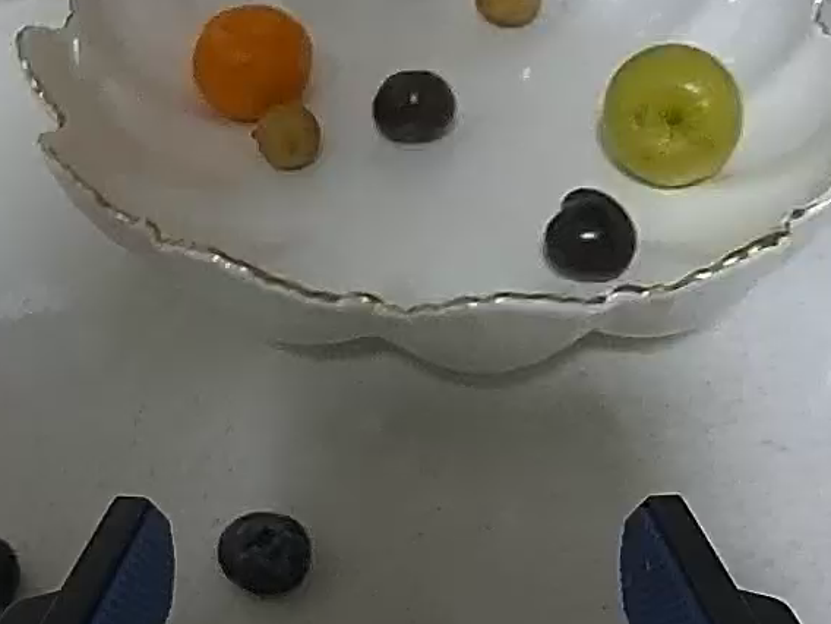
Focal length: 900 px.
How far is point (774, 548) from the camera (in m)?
0.22
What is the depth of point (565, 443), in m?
0.24
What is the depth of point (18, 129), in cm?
34.4
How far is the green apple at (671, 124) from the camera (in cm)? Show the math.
True size: about 4.7 cm
Endpoints: (671, 44), (671, 186)
Size in the image = 186 - 44 = 142 px
Depth = focal length * true size / size in the image = 900 * 4.7 / 142 = 29.8 cm
